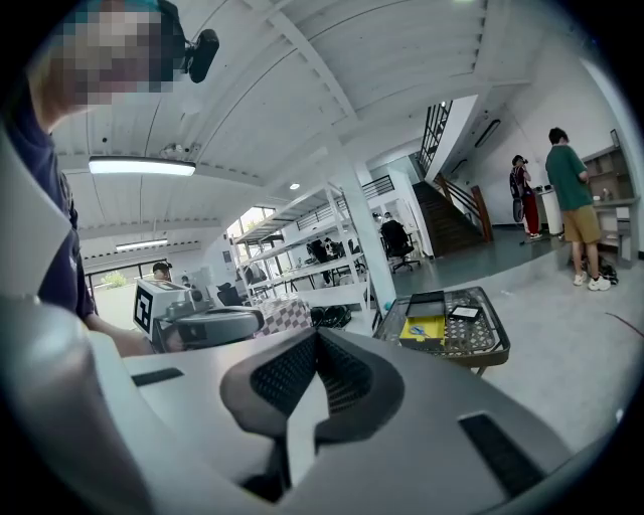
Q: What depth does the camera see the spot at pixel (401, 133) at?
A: ~5.41 meters.
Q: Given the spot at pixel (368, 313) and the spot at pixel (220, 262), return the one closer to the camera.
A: The spot at pixel (368, 313).
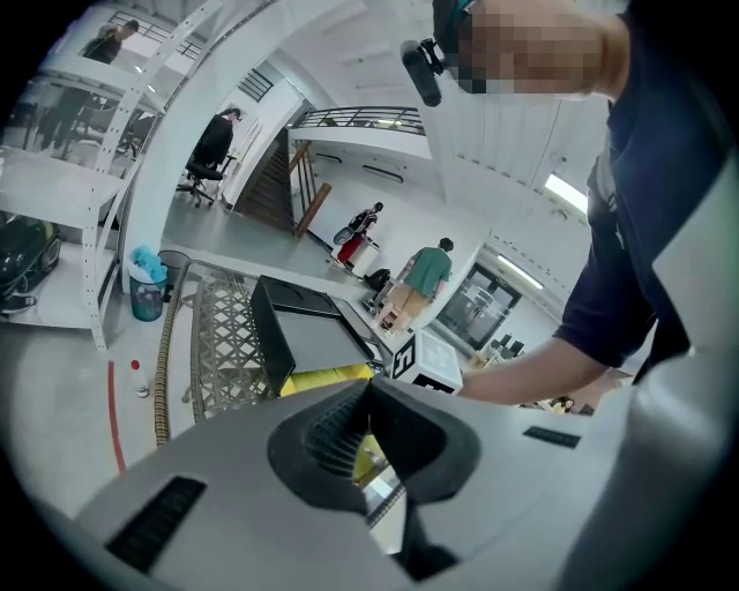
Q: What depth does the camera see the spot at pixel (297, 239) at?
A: ~3.21 meters.
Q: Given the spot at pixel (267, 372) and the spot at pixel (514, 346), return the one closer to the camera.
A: The spot at pixel (267, 372).
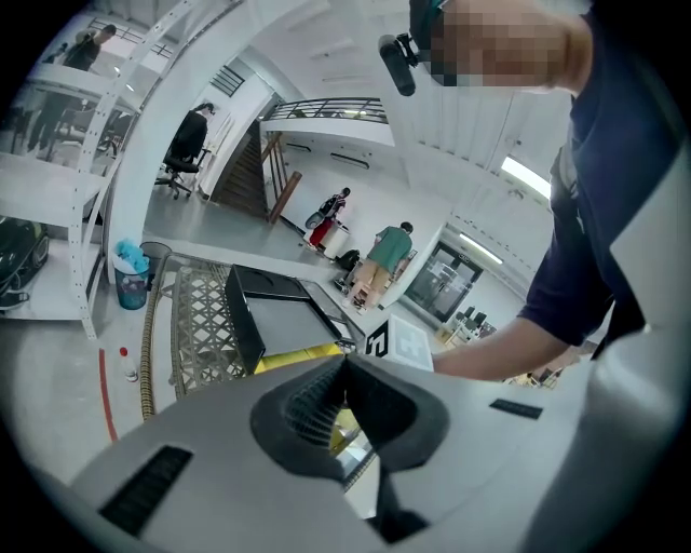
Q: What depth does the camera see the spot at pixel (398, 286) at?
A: ~3.52 meters.
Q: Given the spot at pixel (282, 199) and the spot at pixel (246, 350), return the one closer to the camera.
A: The spot at pixel (246, 350).
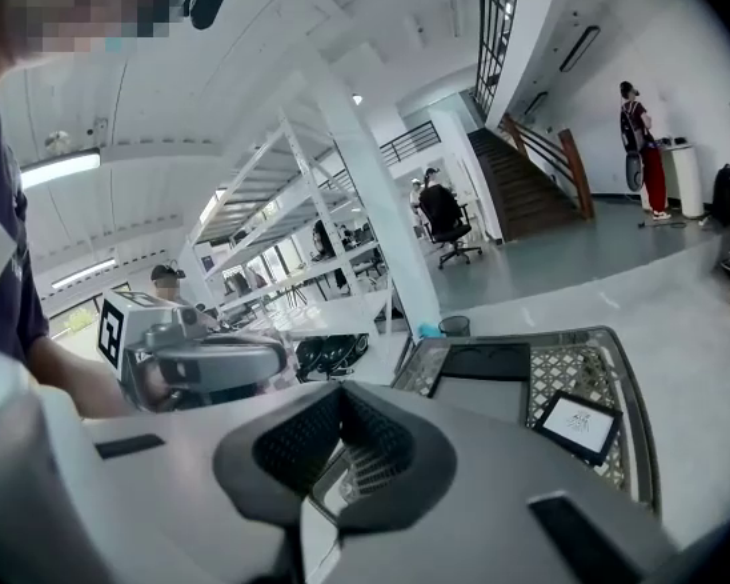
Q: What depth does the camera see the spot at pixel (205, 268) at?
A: ~4.51 meters.
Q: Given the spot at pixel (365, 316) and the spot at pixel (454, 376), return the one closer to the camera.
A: The spot at pixel (454, 376).
